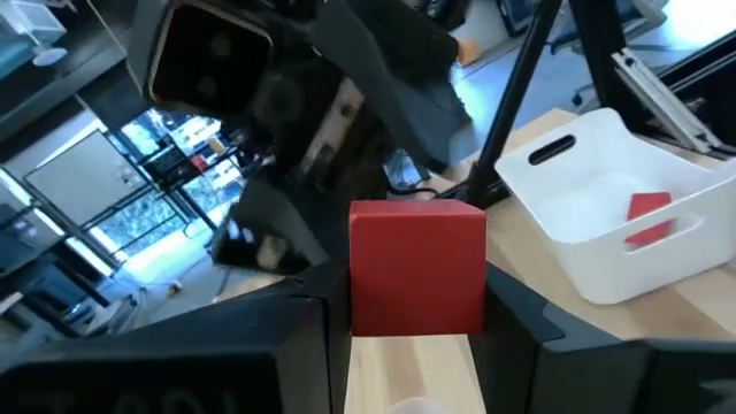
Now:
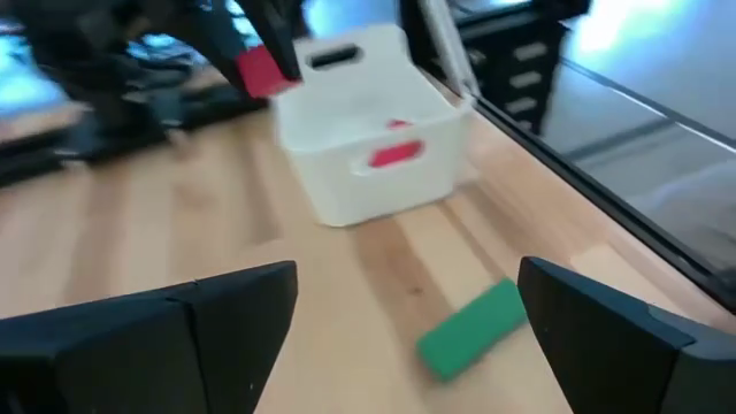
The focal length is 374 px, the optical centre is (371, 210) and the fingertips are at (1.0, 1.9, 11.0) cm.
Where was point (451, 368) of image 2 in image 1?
out of view
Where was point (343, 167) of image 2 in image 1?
[615, 249]
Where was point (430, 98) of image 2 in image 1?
[669, 163]
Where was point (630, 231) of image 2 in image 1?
out of view
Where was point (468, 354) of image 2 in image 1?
out of view
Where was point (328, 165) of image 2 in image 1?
[600, 250]
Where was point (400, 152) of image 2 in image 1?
[673, 225]
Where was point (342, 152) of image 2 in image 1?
[614, 236]
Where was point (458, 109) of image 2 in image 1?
[718, 171]
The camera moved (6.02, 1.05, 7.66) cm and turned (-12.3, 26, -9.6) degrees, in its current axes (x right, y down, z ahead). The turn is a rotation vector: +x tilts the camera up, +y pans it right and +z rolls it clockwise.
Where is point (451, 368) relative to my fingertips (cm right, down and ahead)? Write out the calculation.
Same point in image 1: out of view, so can't triangulate
Estimated depth ≈ 20.0 cm
Right of the camera = (x − centre x) × depth / focal length = (451 − 371) × 20.0 / 374 = 4.3 cm
Down from the camera = (y − centre y) × depth / focal length = (368 − 210) × 20.0 / 374 = 8.4 cm
Offset = (right, down, depth) − fingertips = (4.3, 8.4, 20.0) − (1.0, 1.9, 11.0) = (3.3, 6.5, 9.0) cm
Would closing now pinch that exact spot? no
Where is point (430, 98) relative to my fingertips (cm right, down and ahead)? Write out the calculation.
Same point in image 1: (669, 163)
Lens distortion: small, but there's too little parallax to triangulate reliably
Estimated depth ≈ 33.3 cm
Right of the camera = (x − centre x) × depth / focal length = (430 − 371) × 33.3 / 374 = 5.3 cm
Down from the camera = (y − centre y) × depth / focal length = (98 − 210) × 33.3 / 374 = -10.0 cm
Offset = (right, down, depth) − fingertips = (5.3, -10.0, 33.3) − (1.0, 1.9, 11.0) = (4.3, -11.9, 22.3) cm
Would closing now pinch that exact spot? no
